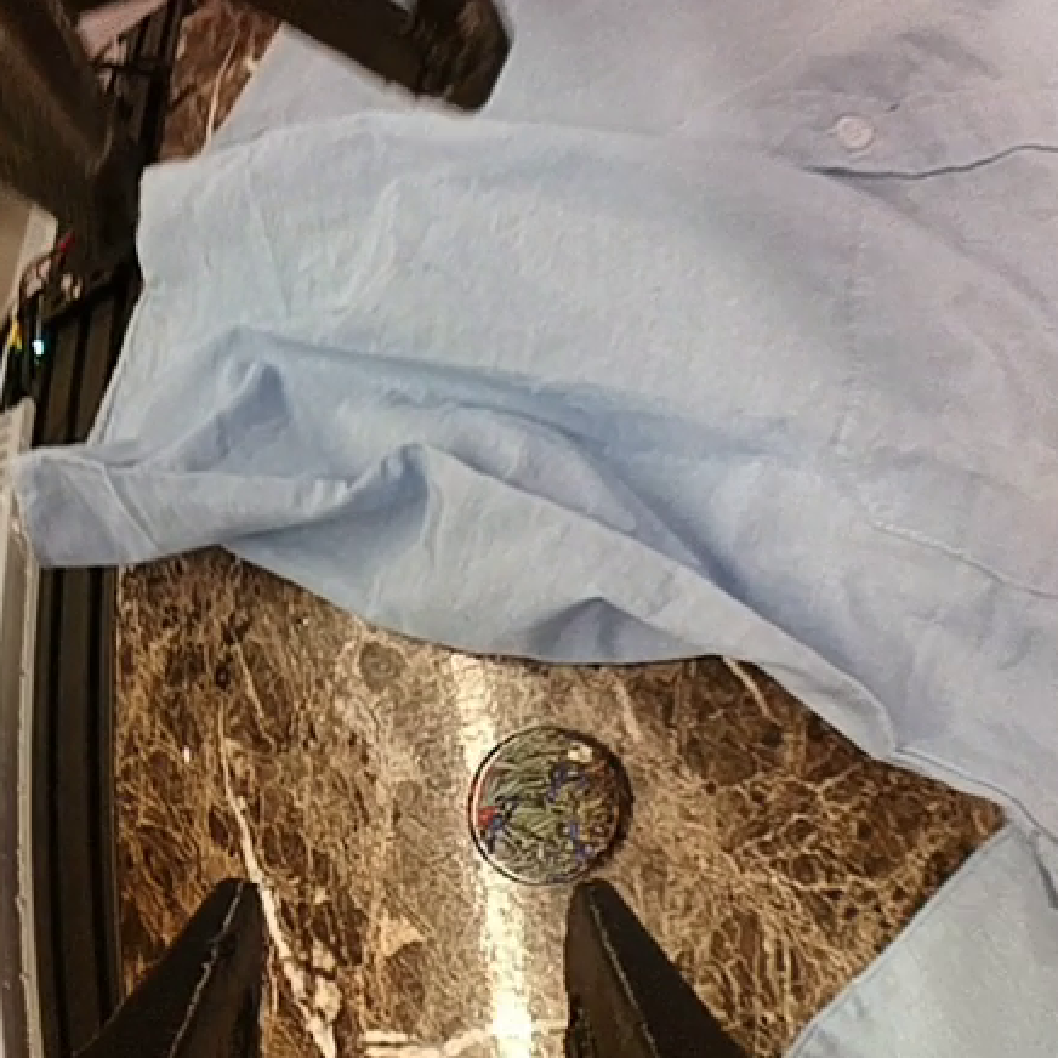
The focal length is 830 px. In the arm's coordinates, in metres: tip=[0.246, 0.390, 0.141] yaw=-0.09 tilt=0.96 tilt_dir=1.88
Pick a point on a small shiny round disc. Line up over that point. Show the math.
Small shiny round disc: pixel (549, 797)
Going straight down, the gripper lands at: (657, 865)
Gap right in the image ≈ -0.029 m
Gap up in the image ≈ 0.020 m
Image right, in the arm's axes = (cos(yaw), sin(yaw)) = (cos(-0.09), sin(-0.09)) = (0.996, -0.090)
Image up, in the arm's axes = (-sin(yaw), cos(yaw)) = (0.090, 0.996)
Move = gap right × image right + gap up × image up = -0.029 × (0.996, -0.090) + 0.020 × (0.090, 0.996) = (-0.027, 0.023) m
New position = tip + move = (0.246, 0.390) + (-0.027, 0.023) = (0.219, 0.413) m
Distance to move = √((-0.027)² + 0.023²) = 0.035 m
Lined up to begin with (within 0.02 m)? 0.035 ≥ 0.02, so no
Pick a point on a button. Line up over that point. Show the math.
Button: pixel (852, 132)
Going straight down, the gripper lands at: (657, 865)
Gap right in the image ≈ 0.095 m
Gap up in the image ≈ 0.202 m
Image right, in the arm's axes = (cos(yaw), sin(yaw)) = (cos(-0.09), sin(-0.09)) = (0.996, -0.090)
Image up, in the arm's axes = (-sin(yaw), cos(yaw)) = (0.090, 0.996)
Move = gap right × image right + gap up × image up = 0.095 × (0.996, -0.090) + 0.202 × (0.090, 0.996) = (0.113, 0.193) m
New position = tip + move = (0.246, 0.390) + (0.113, 0.193) = (0.359, 0.583) m
Distance to move = √(0.113² + 0.193²) = 0.224 m
Lined up to begin with (within 0.02 m)? 0.224 ≥ 0.02, so no
